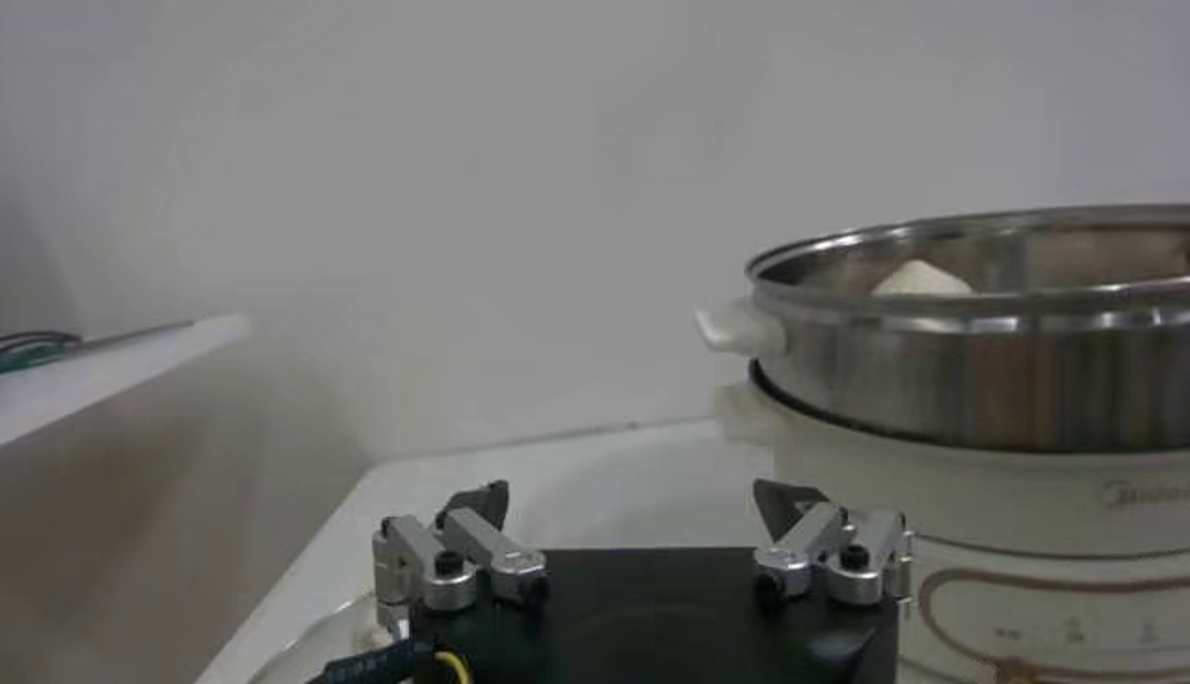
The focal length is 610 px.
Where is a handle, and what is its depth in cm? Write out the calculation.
Pixel: (740, 331)
Edge pixels: (698, 328), (783, 328)
Apparent size = 783 - 698 = 85 px
Real size ~ 5.3 cm
Depth = focal length * real size / apparent size = 610 * 5.3 / 85 = 38.0 cm
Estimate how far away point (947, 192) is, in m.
0.66
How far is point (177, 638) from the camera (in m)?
0.83
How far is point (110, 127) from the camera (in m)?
0.65
